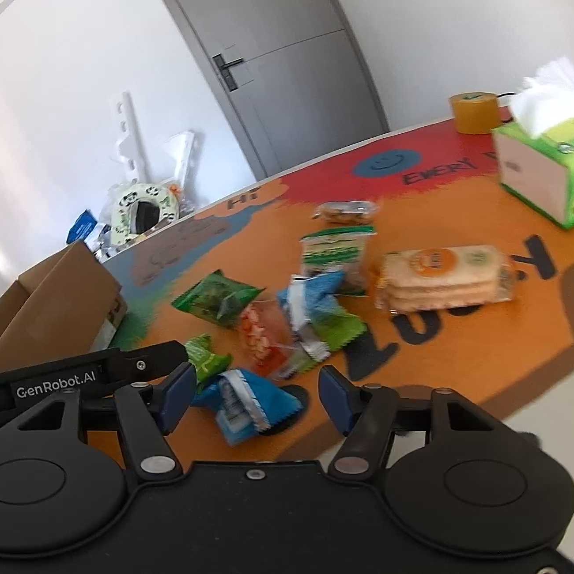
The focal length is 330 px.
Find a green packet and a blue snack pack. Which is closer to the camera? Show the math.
Green packet: pixel (218, 300), depth ≈ 24.3 cm
Blue snack pack: pixel (247, 403), depth ≈ 16.1 cm
Compare the depths: 16.1 < 24.3
Answer: blue snack pack
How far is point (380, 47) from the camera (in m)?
1.160
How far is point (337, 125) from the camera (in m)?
1.675
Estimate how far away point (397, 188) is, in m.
0.313
